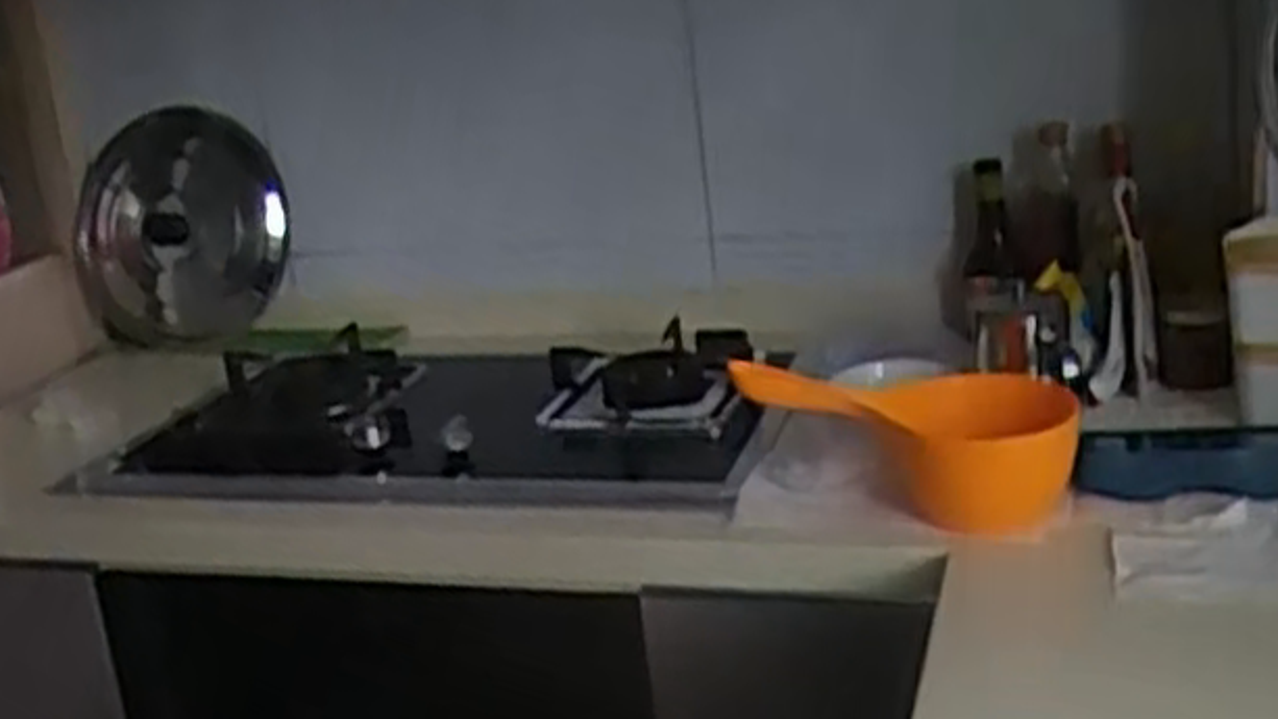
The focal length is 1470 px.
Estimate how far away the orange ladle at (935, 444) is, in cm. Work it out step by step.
Endpoints: (737, 391), (1082, 406)
Actual size ≈ 29.7 cm
Size in pixels = √((1082 − 737)² + (406 − 391)²) = 345 px
Depth = focal length × actual size ÷ size in pixels = 1470 × 29.7 ÷ 345 = 126.5 cm
